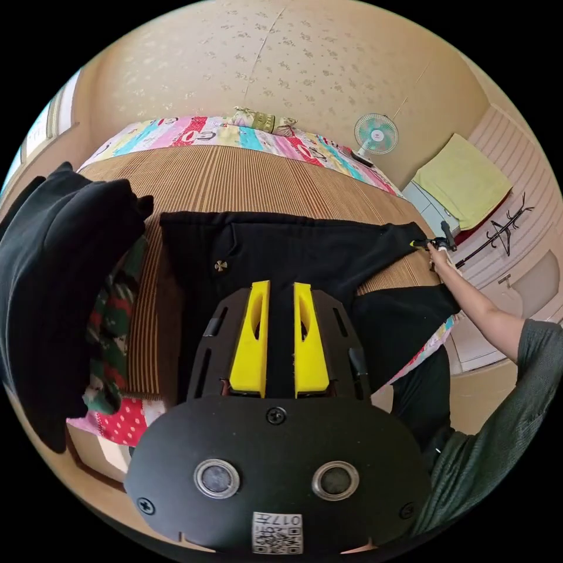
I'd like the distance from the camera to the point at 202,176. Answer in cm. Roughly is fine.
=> The point at 202,176 sits about 47 centimetres away.
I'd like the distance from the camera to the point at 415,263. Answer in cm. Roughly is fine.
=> The point at 415,263 sits about 64 centimetres away.
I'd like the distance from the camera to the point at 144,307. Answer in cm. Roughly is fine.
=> The point at 144,307 sits about 25 centimetres away.
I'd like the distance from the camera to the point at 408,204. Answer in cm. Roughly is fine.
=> The point at 408,204 sits about 107 centimetres away.
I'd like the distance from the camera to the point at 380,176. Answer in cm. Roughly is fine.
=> The point at 380,176 sits about 121 centimetres away.
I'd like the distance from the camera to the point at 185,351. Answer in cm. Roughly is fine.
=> The point at 185,351 sits about 24 centimetres away.
